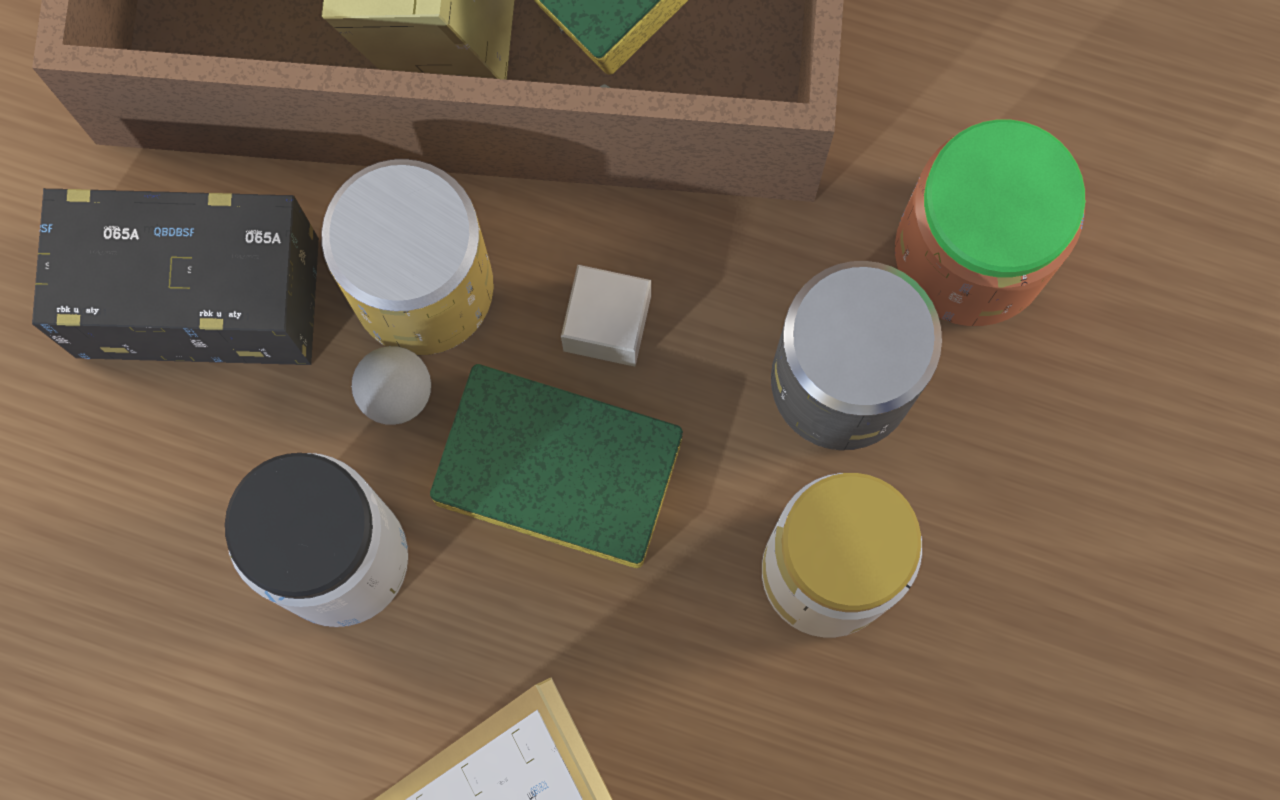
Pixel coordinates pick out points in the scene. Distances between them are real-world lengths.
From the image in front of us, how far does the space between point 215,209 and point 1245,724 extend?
0.571 m

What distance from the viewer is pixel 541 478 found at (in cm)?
106.5

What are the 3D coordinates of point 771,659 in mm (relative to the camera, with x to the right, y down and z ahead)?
(66, 131, 1076)

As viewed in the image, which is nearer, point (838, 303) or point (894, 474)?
point (838, 303)

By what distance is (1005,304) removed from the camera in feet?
3.465

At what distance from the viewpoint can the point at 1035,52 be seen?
1.135m

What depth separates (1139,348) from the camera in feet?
3.625

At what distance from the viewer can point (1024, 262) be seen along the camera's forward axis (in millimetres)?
1000

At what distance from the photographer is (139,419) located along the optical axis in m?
1.099

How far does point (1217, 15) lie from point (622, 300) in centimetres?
36.0

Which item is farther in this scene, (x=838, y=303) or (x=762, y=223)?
(x=762, y=223)

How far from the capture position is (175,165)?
1124 millimetres

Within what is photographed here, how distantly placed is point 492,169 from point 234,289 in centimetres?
16.0

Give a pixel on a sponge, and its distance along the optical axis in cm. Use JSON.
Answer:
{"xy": [556, 465], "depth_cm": 106.6}

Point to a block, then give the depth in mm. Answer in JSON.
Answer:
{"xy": [606, 315], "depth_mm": 1069}

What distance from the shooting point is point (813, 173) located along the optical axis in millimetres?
1070

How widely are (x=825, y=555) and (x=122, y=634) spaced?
1.216 feet

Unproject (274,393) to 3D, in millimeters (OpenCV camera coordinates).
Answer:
(-189, -3, 1101)

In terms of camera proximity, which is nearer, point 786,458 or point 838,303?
point 838,303
